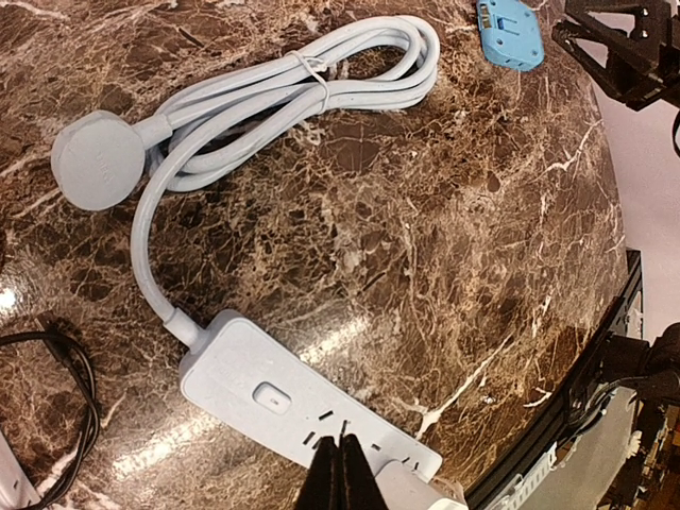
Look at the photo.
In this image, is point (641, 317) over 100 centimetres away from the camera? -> No.
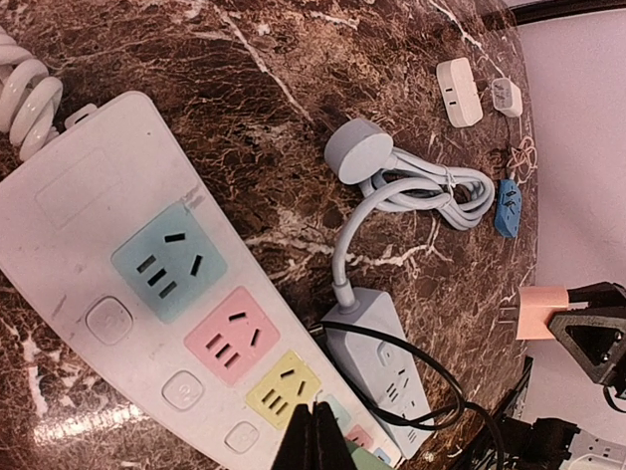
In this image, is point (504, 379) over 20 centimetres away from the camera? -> Yes.
